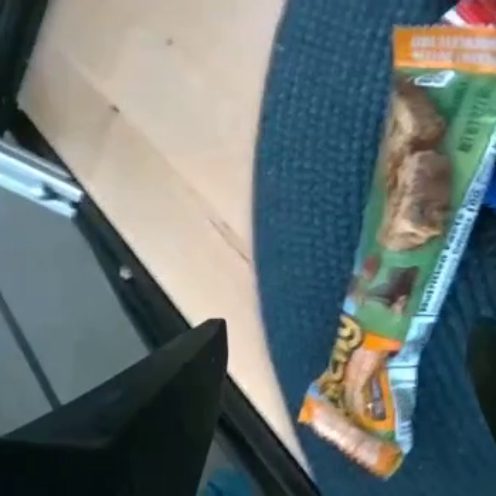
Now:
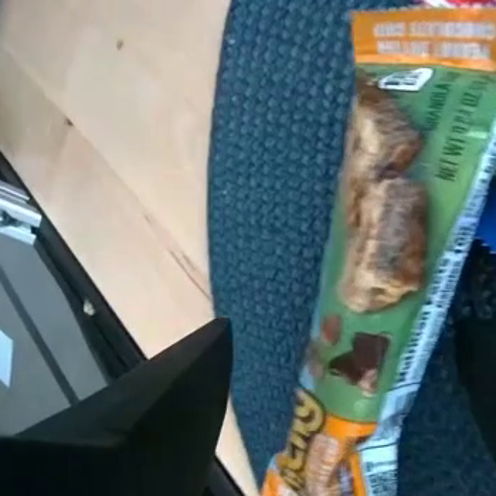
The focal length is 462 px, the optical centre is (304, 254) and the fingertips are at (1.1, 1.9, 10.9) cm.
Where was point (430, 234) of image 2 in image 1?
[451, 192]
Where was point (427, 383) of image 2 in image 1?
[443, 314]
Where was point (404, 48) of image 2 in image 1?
[433, 56]
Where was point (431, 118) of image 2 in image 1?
[454, 107]
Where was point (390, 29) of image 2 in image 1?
[423, 41]
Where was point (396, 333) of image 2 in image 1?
[422, 268]
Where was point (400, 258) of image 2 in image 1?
[428, 210]
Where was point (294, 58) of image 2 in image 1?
[335, 64]
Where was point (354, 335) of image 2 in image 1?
[390, 268]
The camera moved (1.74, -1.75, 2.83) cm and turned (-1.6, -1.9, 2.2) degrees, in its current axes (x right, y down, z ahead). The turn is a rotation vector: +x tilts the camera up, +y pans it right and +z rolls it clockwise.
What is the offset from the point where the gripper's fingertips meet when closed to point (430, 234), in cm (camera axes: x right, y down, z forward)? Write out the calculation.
Match in image 1: (451, 192)
Lens distortion: small
Corrected for the turn = (451, 192) rotated by (1.6, 1.9, -2.2) degrees = (466, 172)
Parallax in y = 172 - 234 = -62 px
Pixels from centre = 172 - 254 = -82 px
Depth = (focal length · move down - pixels from centre · move ahead) / parallax = (462 · (-1.75) - (-82) · 2.83) / (-62) = (-808.5 - (-232.06)) / (-62) = -576.44 / (-62) = 9.3 cm
Right of the camera = (x - centre x) · depth / focal length = (430 - 304) · 9.3 / 462 = 2.5 cm
Down from the camera = (y - centre y) · depth / focal length = (234 - 254) · 9.3 / 462 = -0.4 cm
Offset = (right, down, depth) - fingertips = (2.5, -0.4, 9.3) - (1.1, 1.9, 10.9) = (1.4, -2.3, -1.6) cm
Would closing now pinch that exact spot? no
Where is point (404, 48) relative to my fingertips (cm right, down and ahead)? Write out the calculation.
Match in image 1: (433, 56)
Lens distortion: small
Corrected for the turn = (433, 56) rotated by (1.6, 1.9, -2.2) degrees = (443, 33)
Parallax in x = 443 - 404 = 39 px
Pixels from centre = 443 - 304 = 139 px
Depth = (focal length · move right - pixels from centre · move ahead) / parallax = (462 · 1.74 - 139 · 2.83) / 39 = (803.88 - 393.37) / 39 = 410.51 / 39 = 10.5 cm
Right of the camera = (x - centre x) · depth / focal length = (404 - 304) · 10.5 / 462 = 2.3 cm
Down from the camera = (y - centre y) · depth / focal length = (48 - 254) · 10.5 / 462 = -4.7 cm
Offset = (right, down, depth) - fingertips = (2.3, -4.7, 10.5) - (1.1, 1.9, 10.9) = (1.2, -6.6, -0.4) cm
Would closing now pinch that exact spot? no
